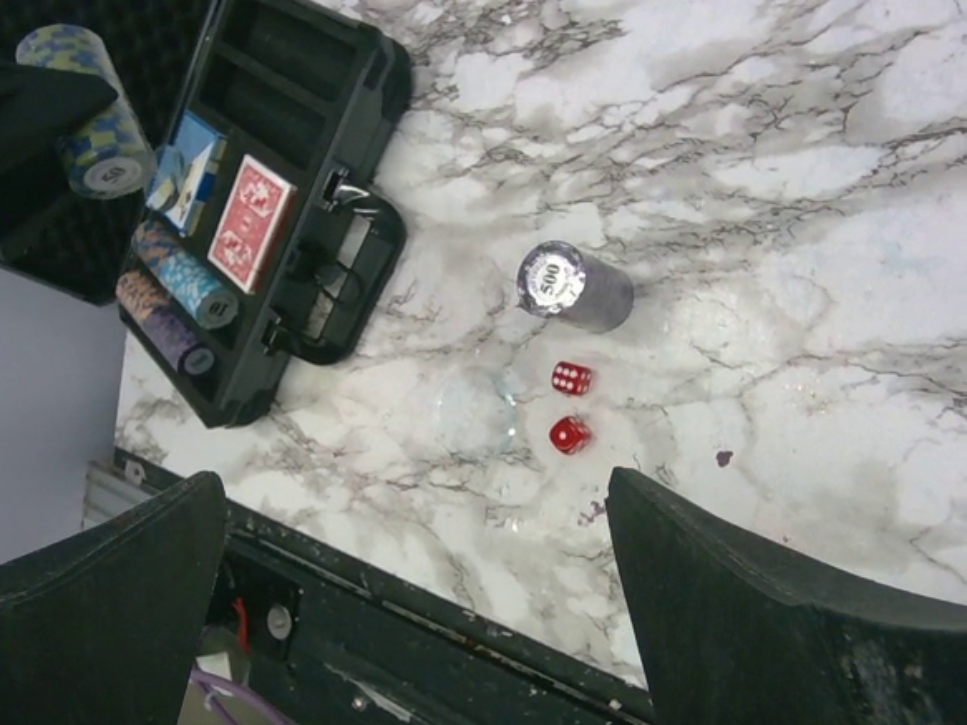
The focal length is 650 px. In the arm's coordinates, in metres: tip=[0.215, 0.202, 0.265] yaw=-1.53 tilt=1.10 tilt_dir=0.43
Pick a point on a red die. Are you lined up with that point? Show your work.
Red die: at (571, 377)
Where the gripper would land if it went straight down: (718, 470)
Error right in the picture ≈ -0.076 m
Error up in the picture ≈ 0.055 m
Picture right, in the arm's axes = (cos(yaw), sin(yaw)) = (cos(-1.53), sin(-1.53)) = (0.041, -0.999)
Picture up, in the arm's axes = (-sin(yaw), cos(yaw)) = (0.999, 0.041)
Move = error right × picture right + error up × picture up = -0.076 × (0.041, -0.999) + 0.055 × (0.999, 0.041) = (0.052, 0.078) m
Target = tip + move = (0.215, 0.202) + (0.052, 0.078) = (0.267, 0.280) m
Length of the move = √(0.052² + 0.078²) = 0.094 m
Lined up (within 0.02 m)? 0.094 ≥ 0.02, so no
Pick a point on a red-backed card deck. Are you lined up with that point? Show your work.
Red-backed card deck: at (257, 206)
Where the gripper would land if it went straight down: (718, 470)
Error right in the picture ≈ -0.305 m
Error up in the picture ≈ 0.205 m
Picture right, in the arm's axes = (cos(yaw), sin(yaw)) = (cos(-1.53), sin(-1.53)) = (0.041, -0.999)
Picture up, in the arm's axes = (-sin(yaw), cos(yaw)) = (0.999, 0.041)
Move = error right × picture right + error up × picture up = -0.305 × (0.041, -0.999) + 0.205 × (0.999, 0.041) = (0.192, 0.313) m
Target = tip + move = (0.215, 0.202) + (0.192, 0.313) = (0.407, 0.515) m
Length of the move = √(0.192² + 0.313²) = 0.367 m
Lined up (within 0.02 m)? 0.367 ≥ 0.02, so no
